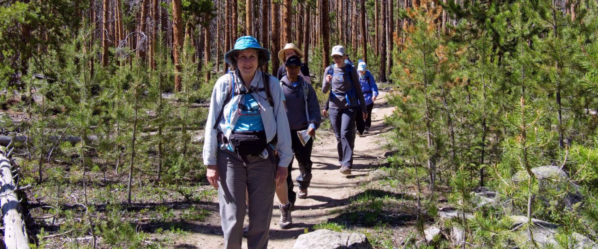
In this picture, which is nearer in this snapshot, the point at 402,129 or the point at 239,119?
the point at 239,119

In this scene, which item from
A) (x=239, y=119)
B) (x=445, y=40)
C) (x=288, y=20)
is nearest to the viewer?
(x=239, y=119)

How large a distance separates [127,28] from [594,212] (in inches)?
1272

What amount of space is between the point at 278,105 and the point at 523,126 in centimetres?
175

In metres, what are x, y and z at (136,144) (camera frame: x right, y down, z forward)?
(-2.17, 0.27, 5.64)

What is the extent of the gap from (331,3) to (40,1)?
5063cm

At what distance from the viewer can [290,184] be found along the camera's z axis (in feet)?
16.7

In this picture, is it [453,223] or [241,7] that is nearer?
[453,223]

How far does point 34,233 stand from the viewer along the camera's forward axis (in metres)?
4.76

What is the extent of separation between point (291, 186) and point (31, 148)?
427 centimetres

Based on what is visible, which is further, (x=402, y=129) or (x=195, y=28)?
(x=195, y=28)

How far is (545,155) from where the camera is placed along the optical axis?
4.66 m

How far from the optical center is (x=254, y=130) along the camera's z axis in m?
3.19

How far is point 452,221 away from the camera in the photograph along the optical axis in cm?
365

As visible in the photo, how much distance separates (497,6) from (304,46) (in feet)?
49.6

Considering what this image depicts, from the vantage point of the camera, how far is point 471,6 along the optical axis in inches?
296

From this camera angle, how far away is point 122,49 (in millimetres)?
10680

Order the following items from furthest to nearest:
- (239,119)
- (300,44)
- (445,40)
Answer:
(300,44) > (445,40) > (239,119)

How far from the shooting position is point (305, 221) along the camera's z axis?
200 inches

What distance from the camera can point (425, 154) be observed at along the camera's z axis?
4492mm

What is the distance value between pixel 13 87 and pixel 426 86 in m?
6.72

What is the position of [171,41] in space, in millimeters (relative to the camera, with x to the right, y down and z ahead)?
(-10379, -6772, 34375)

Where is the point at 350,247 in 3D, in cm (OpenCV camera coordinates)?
(45, 107, 365)
